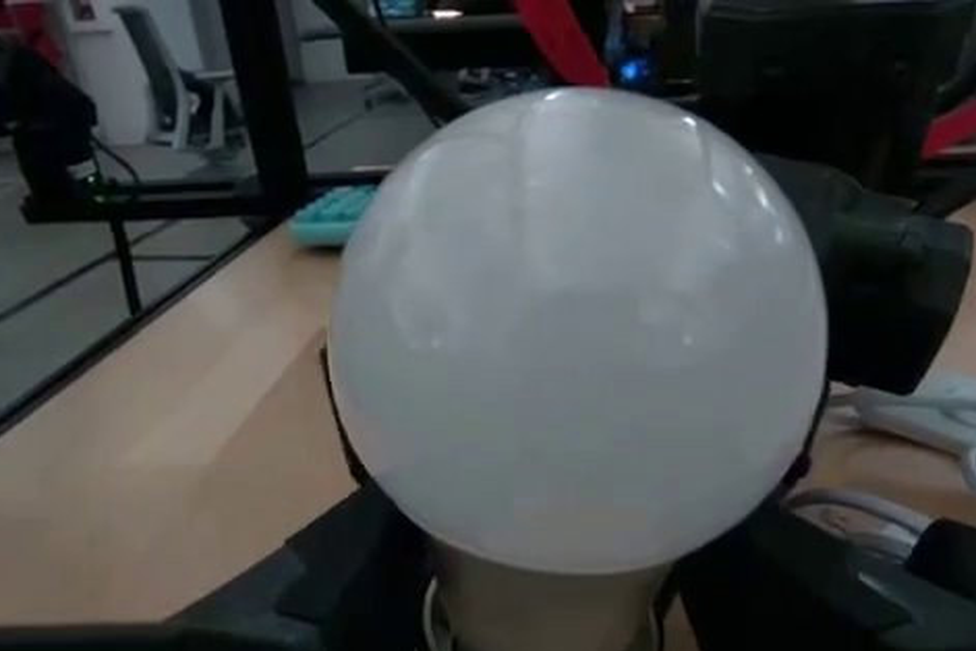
Width-wise, the white lightbulb @ (579,334) comes in at 51 mm.
